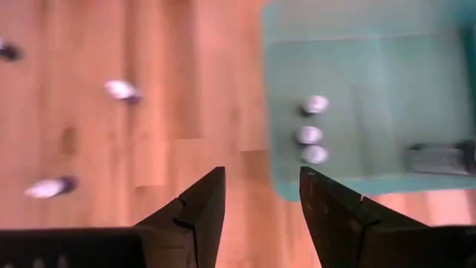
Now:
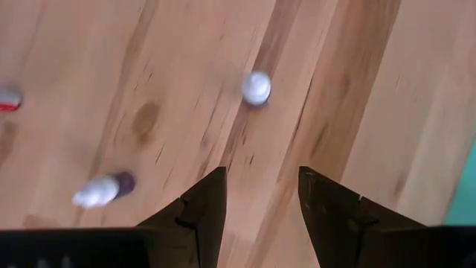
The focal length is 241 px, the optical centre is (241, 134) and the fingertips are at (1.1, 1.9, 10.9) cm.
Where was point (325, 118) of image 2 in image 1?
[178, 92]
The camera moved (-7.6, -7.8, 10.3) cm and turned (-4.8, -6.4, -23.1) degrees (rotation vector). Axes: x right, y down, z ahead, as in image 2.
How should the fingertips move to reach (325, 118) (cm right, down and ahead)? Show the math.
Match in image 1: (178, 92)
Lens distortion: small
Without the rotation = (178, 92) rotated by (4.8, 6.4, 23.1) degrees = (230, 56)
Parallax in x = 230 − 325 = -95 px
Pixels from centre = 230 − 241 = -11 px
Depth = (focal length × move right − pixels from centre × move ahead) / parallax = (241 × (-7.6) − (-11) × 10.3) / (-95) = (-1831.6 − (-113.3)) / (-95) = -1718.3 / (-95) = 18.1 cm
Right of the camera = (x − centre x) × depth / focal length = (325 − 241) × 18.1 / 241 = 6.3 cm
Down from the camera = (y − centre y) × depth / focal length = (118 − 134) × 18.1 / 241 = -1.2 cm
From the fingertips = (right, down, depth) − fingertips = (6.3, -1.2, 18.1) − (1.1, 1.9, 10.9) = (5.2, -3.1, 7.2) cm
Between the fingers? no
